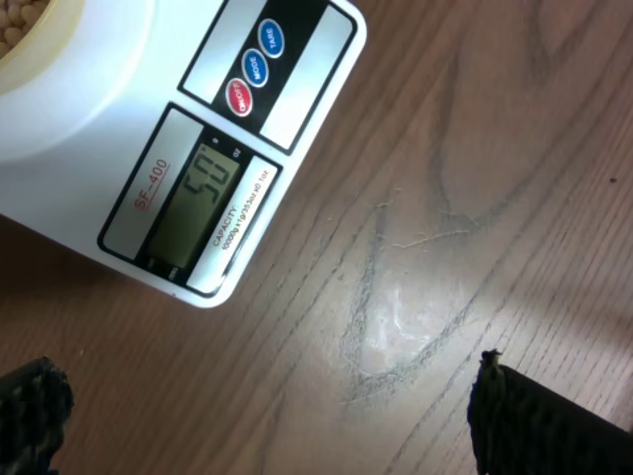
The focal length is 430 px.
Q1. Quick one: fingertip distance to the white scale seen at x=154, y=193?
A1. About 111 millimeters

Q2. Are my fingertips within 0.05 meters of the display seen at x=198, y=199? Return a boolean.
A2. False

